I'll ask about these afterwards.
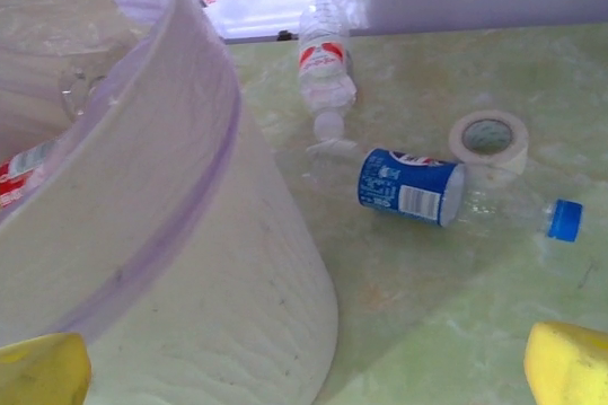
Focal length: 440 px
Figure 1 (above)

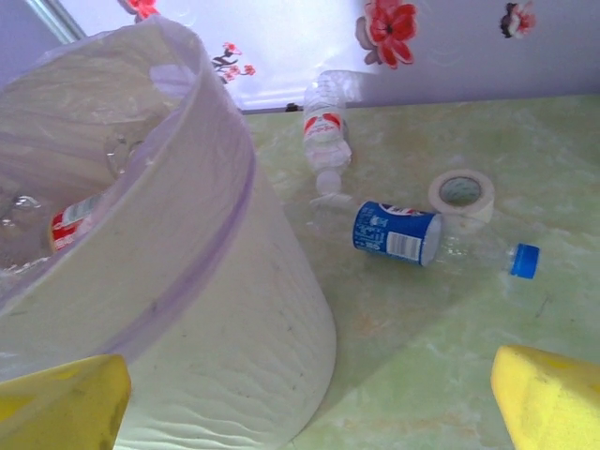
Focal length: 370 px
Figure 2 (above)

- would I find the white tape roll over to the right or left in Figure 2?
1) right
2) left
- 1
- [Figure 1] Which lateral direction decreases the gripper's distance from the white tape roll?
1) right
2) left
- 1
